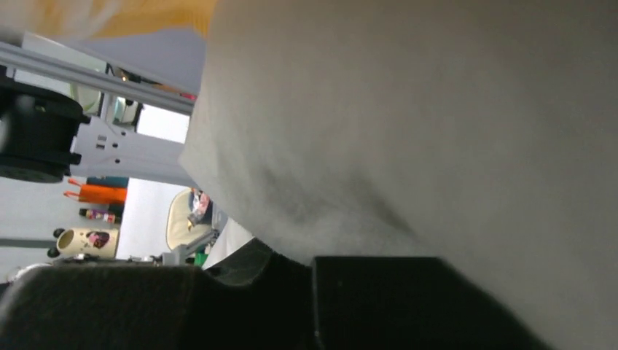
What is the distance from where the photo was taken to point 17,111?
1.066 ft

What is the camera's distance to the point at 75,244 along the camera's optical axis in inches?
89.06

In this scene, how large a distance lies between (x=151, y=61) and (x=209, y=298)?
72.7cm

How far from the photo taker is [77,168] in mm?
347

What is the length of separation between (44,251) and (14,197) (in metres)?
0.428

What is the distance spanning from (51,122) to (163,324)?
1.357 feet

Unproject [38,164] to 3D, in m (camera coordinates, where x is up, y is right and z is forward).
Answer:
(0.010, -0.287, 0.325)

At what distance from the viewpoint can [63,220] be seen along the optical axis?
2.374 m

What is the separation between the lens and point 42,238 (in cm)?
228.7

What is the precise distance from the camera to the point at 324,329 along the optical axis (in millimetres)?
31

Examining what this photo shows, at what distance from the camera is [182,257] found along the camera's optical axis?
1.142m

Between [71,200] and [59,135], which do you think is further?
[71,200]

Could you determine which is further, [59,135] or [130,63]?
[130,63]

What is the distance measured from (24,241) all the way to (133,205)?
72.5cm

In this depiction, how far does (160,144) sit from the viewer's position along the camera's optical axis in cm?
40.4

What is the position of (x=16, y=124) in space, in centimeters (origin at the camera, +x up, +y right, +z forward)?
(5.1, -30.8, 32.2)

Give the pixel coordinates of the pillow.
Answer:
(437, 109)

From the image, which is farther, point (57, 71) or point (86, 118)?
point (57, 71)
